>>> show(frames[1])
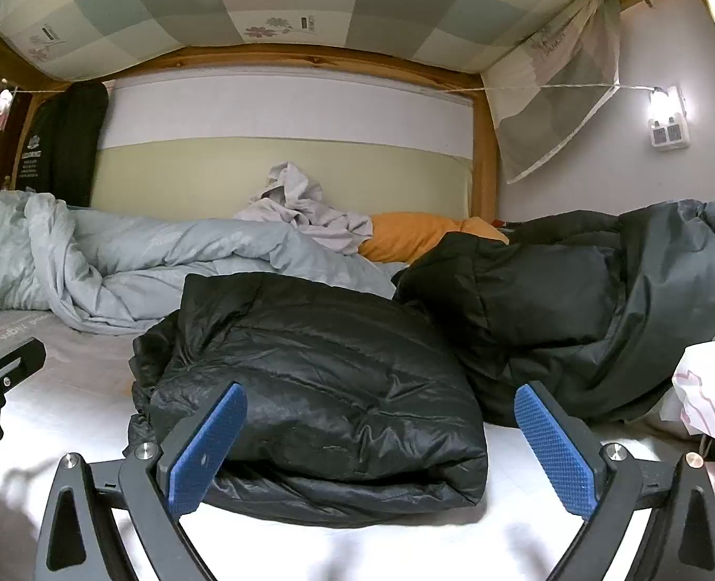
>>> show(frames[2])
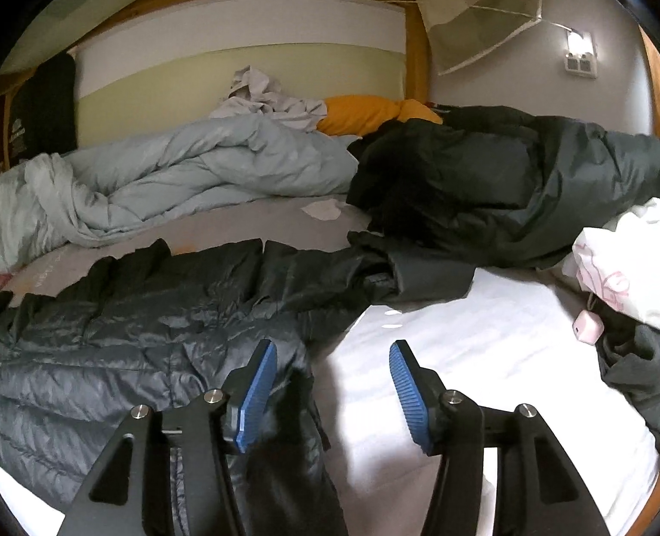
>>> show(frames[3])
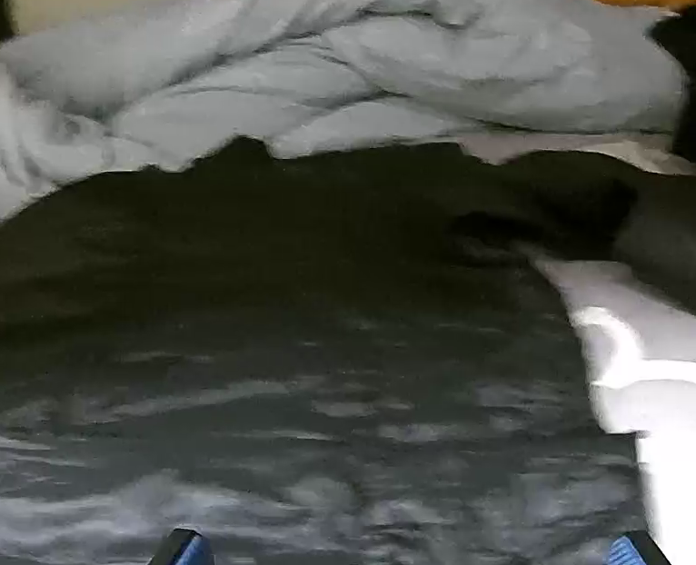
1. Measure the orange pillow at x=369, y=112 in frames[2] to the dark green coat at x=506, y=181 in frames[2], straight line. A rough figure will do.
67 centimetres
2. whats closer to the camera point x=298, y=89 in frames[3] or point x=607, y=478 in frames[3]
Point x=607, y=478 in frames[3]
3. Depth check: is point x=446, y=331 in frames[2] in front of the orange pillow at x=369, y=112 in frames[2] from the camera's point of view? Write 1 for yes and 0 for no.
1
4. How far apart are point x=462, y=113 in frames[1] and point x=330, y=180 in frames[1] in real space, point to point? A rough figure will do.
59 centimetres
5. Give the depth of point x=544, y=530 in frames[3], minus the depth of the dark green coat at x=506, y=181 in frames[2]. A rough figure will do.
-8 centimetres
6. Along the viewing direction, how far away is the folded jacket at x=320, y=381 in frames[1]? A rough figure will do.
19 centimetres
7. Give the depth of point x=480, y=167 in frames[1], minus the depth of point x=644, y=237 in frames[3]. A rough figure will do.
78 centimetres
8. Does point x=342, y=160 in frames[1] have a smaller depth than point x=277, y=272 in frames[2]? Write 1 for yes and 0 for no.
0
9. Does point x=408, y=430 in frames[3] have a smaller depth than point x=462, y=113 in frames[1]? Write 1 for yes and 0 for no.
1
